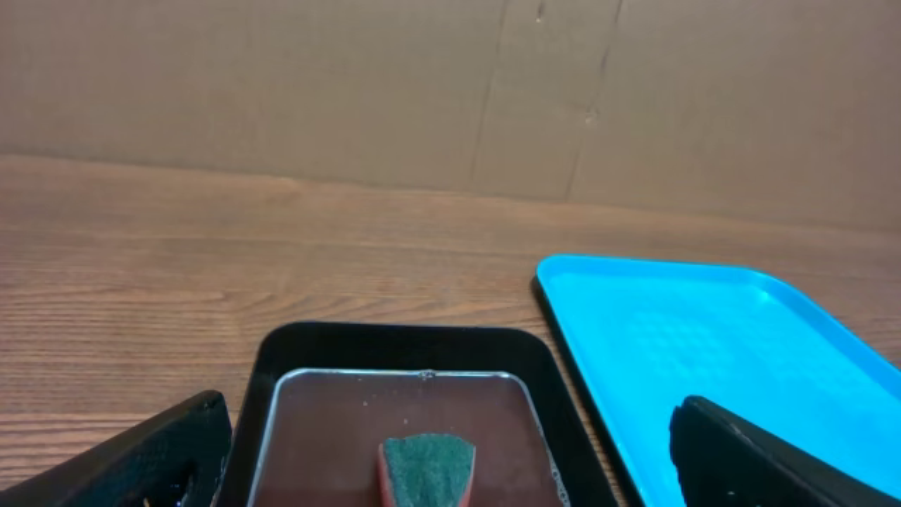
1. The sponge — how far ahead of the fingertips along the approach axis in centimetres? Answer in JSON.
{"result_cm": 9.5}
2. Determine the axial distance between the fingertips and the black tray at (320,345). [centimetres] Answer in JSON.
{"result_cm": 17.6}
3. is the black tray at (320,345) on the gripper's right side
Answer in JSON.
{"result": false}
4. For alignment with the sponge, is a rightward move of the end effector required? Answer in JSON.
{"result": false}
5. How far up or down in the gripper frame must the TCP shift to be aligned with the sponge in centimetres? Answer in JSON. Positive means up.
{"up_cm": -13.1}
